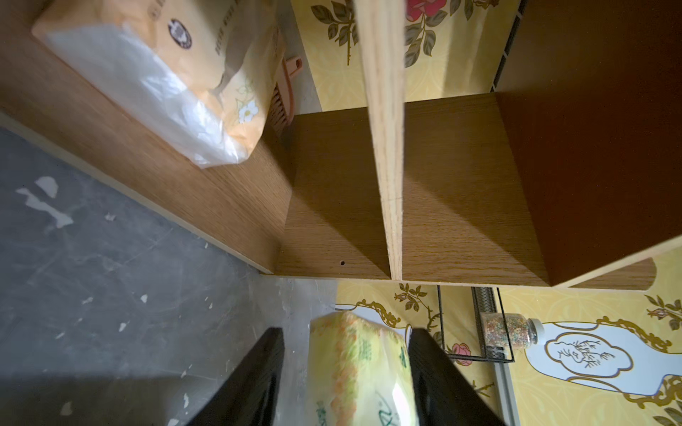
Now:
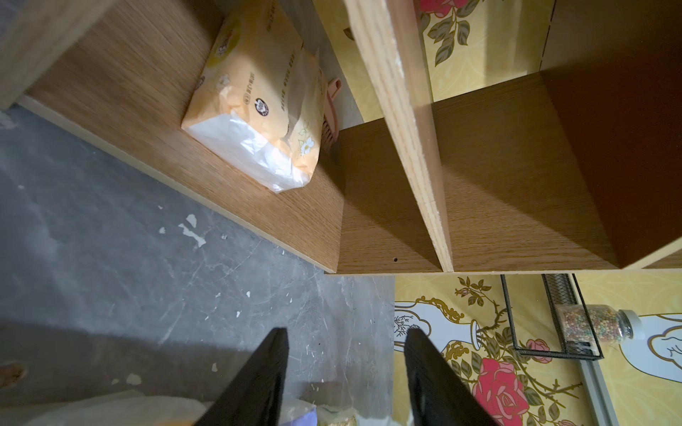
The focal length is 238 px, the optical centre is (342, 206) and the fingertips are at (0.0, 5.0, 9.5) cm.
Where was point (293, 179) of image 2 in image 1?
[225, 151]
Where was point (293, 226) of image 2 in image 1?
[222, 213]
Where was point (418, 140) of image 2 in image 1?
[400, 107]
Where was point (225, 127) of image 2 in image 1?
[112, 46]
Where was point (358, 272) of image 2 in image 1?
[299, 274]
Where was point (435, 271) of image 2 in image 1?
[383, 278]
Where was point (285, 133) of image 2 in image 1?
[217, 85]
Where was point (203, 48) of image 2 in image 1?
out of view
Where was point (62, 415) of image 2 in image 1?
out of view
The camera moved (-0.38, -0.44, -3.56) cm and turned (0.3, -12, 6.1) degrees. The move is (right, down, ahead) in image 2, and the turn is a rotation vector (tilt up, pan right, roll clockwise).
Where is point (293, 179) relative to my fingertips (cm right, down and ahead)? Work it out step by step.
Match in image 1: (225, 151)
Lens distortion: small
With the camera's turn undone = (225, 151) rotated by (-0.3, 12, -6.1) degrees = (277, 166)
Disparity in x = 277 − 293 = -16 px
Pixels from centre = 277 − 342 = -65 px
Depth = (focal length × move right − pixels from centre × move ahead) / disparity = (238 × (-0.38) − (-65) × (-3.56)) / (-16) = (-90.44 − 231.4) / (-16) = -321.84 / (-16) = 20.1 cm
Right of the camera = (x − centre x) × depth / focal length = (293 − 342) × 20.1 / 238 = -4.1 cm
Down from the camera = (y − centre y) × depth / focal length = (179 − 206) × 20.1 / 238 = -2.3 cm
Offset = (right, down, depth) − fingertips = (-4.1, -2.3, 20.1) − (0.0, 5.0, 9.5) = (-4.1, -7.3, 10.6) cm
Between the fingers? no
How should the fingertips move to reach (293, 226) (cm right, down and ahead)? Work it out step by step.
Match in image 1: (222, 213)
Lens distortion: small
With the camera's turn undone = (222, 213) rotated by (-0.3, 12, -6.1) degrees = (281, 223)
Disparity in x = 281 − 293 = -12 px
Pixels from centre = 281 − 342 = -61 px
Depth = (focal length × move right − pixels from centre × move ahead) / disparity = (238 × (-0.38) − (-61) × (-3.56)) / (-12) = (-90.44 − 217.16) / (-12) = -307.6 / (-12) = 25.6 cm
Right of the camera ≈ -5.3 cm
Down from the camera ≈ 2.0 cm
Offset = (right, down, depth) − fingertips = (-5.3, 2.0, 25.6) − (0.0, 5.0, 9.5) = (-5.3, -3.0, 16.1) cm
Between the fingers? no
